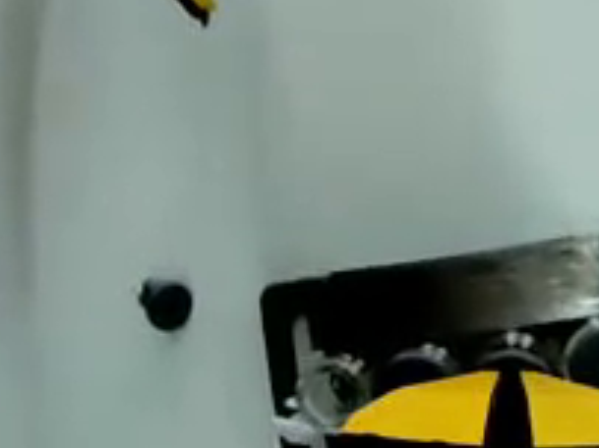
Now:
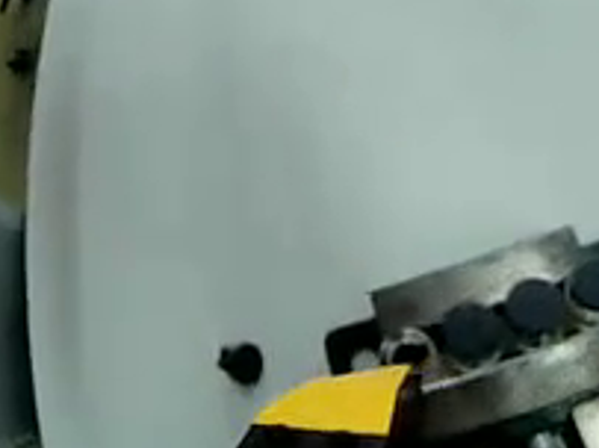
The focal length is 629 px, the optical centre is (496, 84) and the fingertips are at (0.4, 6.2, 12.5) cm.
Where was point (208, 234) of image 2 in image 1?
[154, 136]
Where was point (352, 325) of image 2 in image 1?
[293, 284]
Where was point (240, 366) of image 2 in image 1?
[164, 309]
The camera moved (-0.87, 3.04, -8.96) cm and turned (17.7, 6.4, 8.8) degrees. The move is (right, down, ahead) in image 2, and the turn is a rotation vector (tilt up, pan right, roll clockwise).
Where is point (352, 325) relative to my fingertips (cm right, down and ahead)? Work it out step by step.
In image 1: (293, 284)
Lens distortion: noticeable, but triangulation still works here
With the camera's turn undone = (293, 284) rotated by (-17.7, -6.4, -8.8) degrees = (225, 591)
Shift in y = 591 − 325 = 266 px
Pixels from centre = 591 − 84 = 507 px
Depth = (focal length × move down − pixels from centre × move ahead) / shift = (629 × 3.04 − 507 × (-8.96)) / 266 = (1912.16 − (-4542.72)) / 266 = 6454.88 / 266 = 24.3 cm
Right of the camera ≈ -5.9 cm
Down from the camera ≈ 10.0 cm
From the fingertips = (right, down, depth) − fingertips = (-5.9, 10.0, 24.3) − (0.4, 6.2, 12.5) = (-6.3, 3.8, 11.8) cm
Would closing now pinch that exact spot? no
